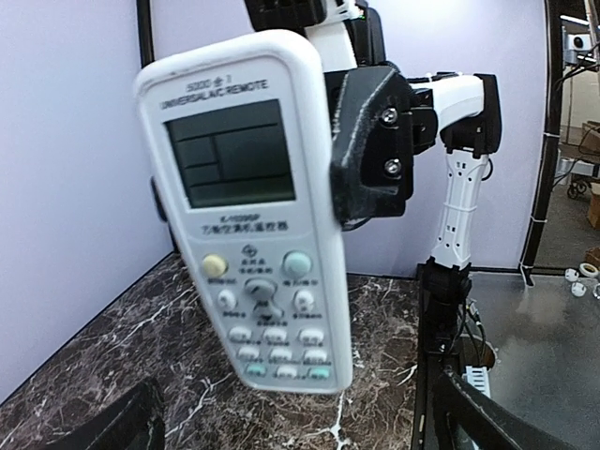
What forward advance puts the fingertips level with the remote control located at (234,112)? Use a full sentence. The fingertips would come level with the remote control located at (234,112) after a forward move of 1.0 cm.
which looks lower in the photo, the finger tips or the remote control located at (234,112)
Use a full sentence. In the photo, the finger tips appear lower than the remote control located at (234,112).
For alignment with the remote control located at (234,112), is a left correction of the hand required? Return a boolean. True
